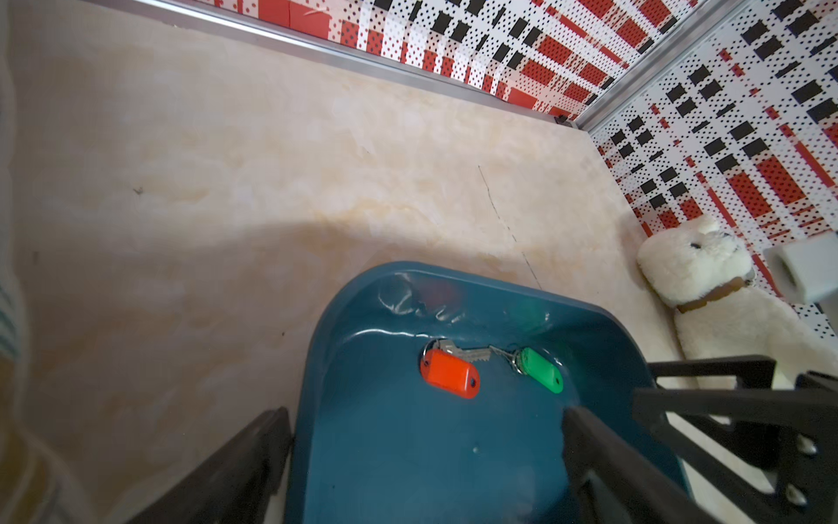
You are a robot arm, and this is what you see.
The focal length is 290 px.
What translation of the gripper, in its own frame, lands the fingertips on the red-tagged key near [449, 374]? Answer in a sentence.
In the end effector's frame, the offset from the fingertips to the red-tagged key near [449, 374] is 18 mm right, 69 mm down and 84 mm forward.

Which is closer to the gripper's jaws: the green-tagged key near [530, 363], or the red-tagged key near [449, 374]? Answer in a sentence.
It would be the red-tagged key.

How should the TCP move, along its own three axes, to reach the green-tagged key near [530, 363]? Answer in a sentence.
It's 88 mm right, 92 mm down and 117 mm forward in the gripper's frame.

